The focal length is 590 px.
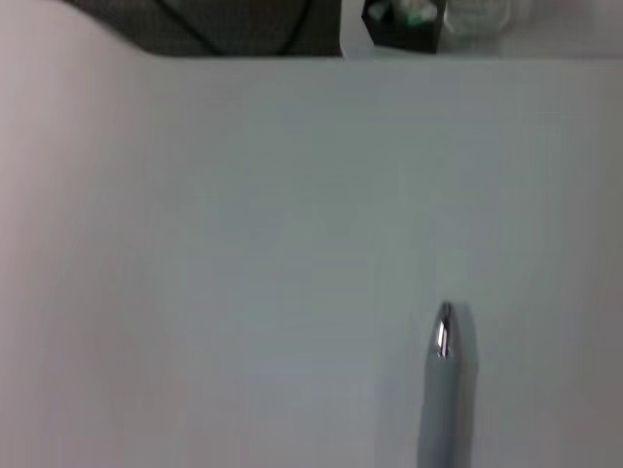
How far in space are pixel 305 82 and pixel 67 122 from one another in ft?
0.313

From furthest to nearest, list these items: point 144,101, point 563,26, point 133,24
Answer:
1. point 133,24
2. point 563,26
3. point 144,101

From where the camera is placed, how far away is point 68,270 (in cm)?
23.5

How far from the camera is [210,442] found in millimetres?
225

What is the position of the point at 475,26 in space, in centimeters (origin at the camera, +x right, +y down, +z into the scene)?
(19.5, -24.0, 68.5)

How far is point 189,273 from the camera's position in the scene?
0.730ft

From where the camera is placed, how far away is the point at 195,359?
0.224m

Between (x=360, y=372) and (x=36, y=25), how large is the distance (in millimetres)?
180

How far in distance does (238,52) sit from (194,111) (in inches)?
42.22

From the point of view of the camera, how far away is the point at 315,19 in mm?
1188

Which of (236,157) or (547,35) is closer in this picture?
(236,157)

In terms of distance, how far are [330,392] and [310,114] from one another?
0.099 meters

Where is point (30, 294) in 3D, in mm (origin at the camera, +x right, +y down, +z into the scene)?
(-110, 23, 240)

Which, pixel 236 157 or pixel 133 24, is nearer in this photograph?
pixel 236 157

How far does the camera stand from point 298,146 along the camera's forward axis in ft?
0.687

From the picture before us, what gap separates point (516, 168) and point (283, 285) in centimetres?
8.8

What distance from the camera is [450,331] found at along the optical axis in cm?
19.9

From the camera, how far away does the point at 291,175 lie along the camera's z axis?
0.691 feet

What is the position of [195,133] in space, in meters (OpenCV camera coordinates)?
(-0.040, -0.038, 0.219)

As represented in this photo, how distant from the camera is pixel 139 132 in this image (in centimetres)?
22.4

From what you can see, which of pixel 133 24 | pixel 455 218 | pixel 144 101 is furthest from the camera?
pixel 133 24

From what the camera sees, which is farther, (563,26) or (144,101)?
(563,26)
